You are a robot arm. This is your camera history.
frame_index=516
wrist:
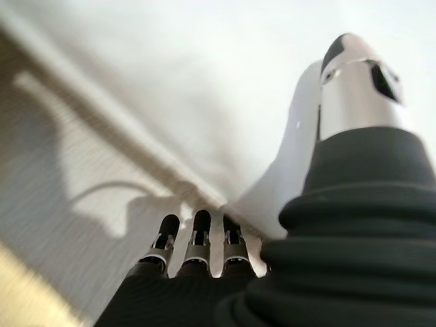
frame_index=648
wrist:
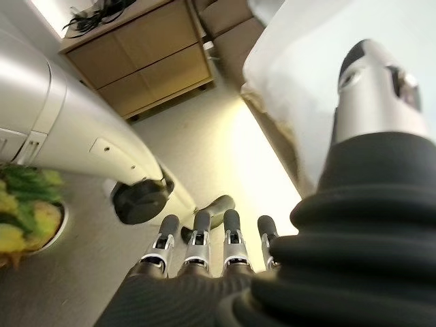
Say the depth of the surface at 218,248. 21.4 in
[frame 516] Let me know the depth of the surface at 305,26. 4.8 in
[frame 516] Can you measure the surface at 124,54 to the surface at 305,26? 4.2 in
